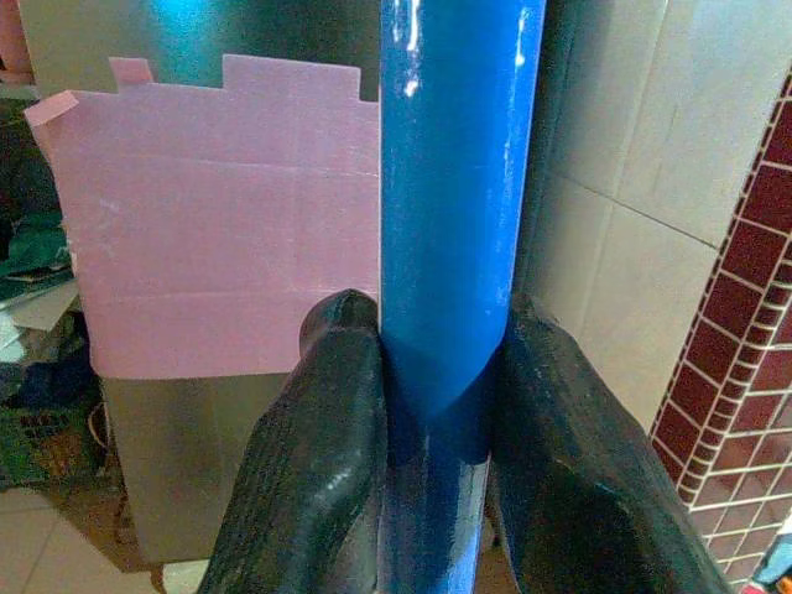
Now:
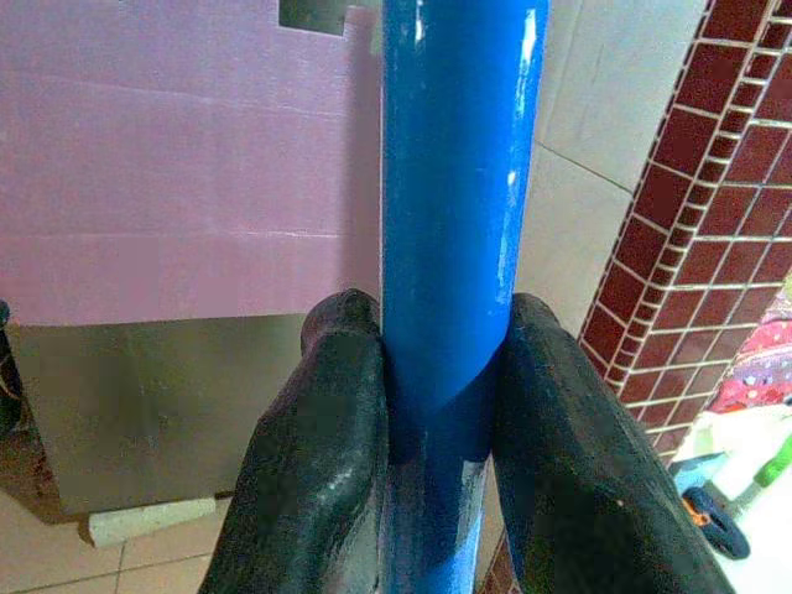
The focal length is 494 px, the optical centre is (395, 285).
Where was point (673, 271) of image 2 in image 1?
[771, 330]
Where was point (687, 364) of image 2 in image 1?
[790, 428]
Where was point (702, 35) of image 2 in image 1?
[788, 94]
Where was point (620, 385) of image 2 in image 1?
[715, 449]
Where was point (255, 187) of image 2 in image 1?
[333, 248]
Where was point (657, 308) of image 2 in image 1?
[754, 369]
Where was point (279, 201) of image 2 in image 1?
[355, 260]
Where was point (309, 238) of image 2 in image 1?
hidden
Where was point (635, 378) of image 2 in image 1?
[732, 442]
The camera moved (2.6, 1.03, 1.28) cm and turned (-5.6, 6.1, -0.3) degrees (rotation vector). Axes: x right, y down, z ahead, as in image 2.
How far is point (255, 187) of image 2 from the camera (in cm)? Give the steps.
Same point in image 1: (333, 248)
Lens distortion: small
With the camera's turn undone = (333, 248) rotated by (5.6, -6.1, 0.3) degrees = (278, 197)
Disparity in x = 278 − 255 = 23 px
Pixels from centre = 278 − 395 = -117 px
Depth = (focal length × move right − pixels from centre × move ahead) / disparity = (494 × 2.6 − (-117) × 1.28) / 23 = (1284.4 − (-149.76)) / 23 = 1434.16 / 23 = 62.4 cm
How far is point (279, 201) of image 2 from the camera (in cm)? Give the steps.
Same point in image 1: (355, 260)
Lens distortion: small
With the camera's turn undone = (355, 260) rotated by (5.6, -6.1, 0.3) degrees = (301, 210)
Disparity in x = 301 − 279 = 22 px
Pixels from centre = 301 − 395 = -94 px
Depth = (focal length × move right − pixels from centre × move ahead) / disparity = (494 × 2.6 − (-94) × 1.28) / 22 = (1284.4 − (-120.32)) / 22 = 1404.72 / 22 = 63.9 cm
